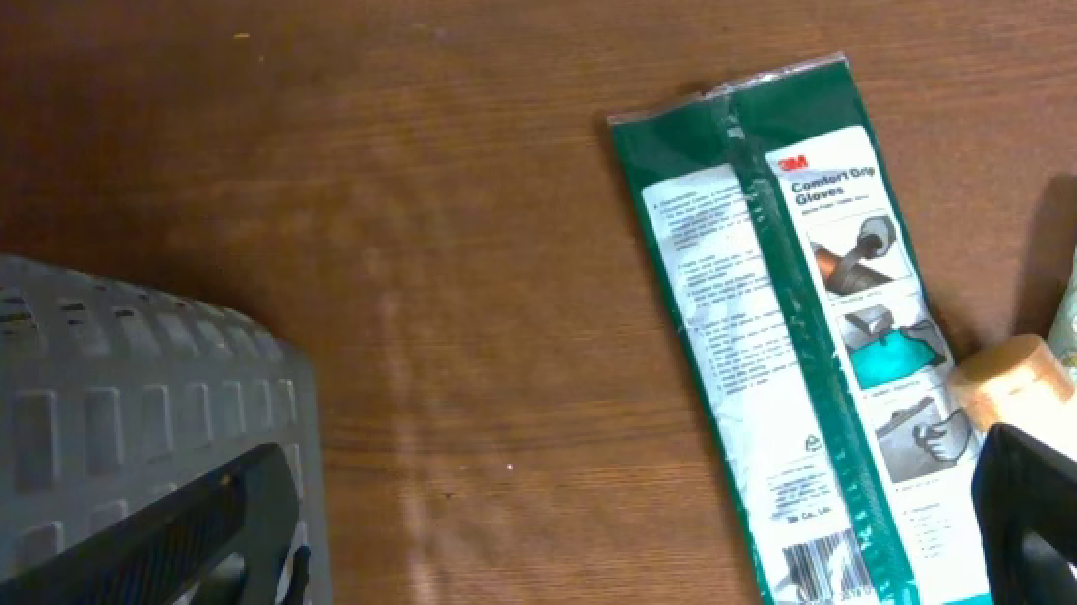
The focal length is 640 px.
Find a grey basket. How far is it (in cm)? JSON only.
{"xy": [142, 382], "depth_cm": 21.2}
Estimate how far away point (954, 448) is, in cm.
31.8
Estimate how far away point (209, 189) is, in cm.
38.1
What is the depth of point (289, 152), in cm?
38.1
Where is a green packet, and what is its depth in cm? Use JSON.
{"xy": [771, 224], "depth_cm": 33.7}
